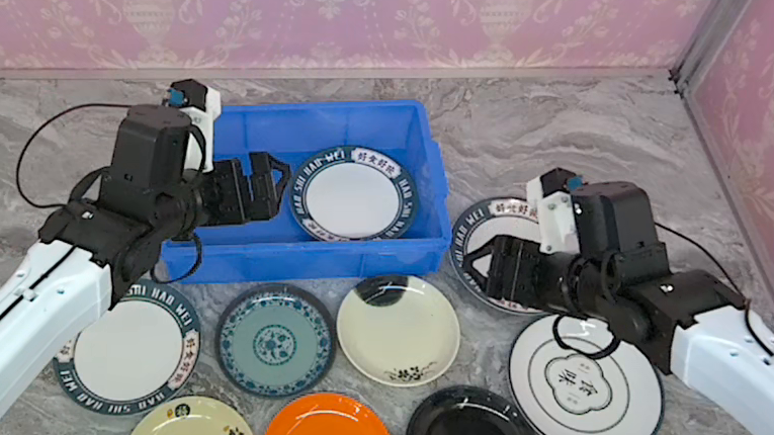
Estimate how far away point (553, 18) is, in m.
1.186
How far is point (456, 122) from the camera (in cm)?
117.6
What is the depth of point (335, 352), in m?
0.920
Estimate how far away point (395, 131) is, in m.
1.108
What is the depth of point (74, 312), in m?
0.556
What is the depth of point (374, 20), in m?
1.194
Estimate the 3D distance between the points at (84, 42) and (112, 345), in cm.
52.6
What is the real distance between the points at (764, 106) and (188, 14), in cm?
86.2
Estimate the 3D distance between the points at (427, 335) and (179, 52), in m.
0.607
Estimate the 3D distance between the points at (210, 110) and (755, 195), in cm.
84.7
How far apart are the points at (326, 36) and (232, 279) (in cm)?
43.9
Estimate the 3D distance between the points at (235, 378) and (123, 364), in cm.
13.8
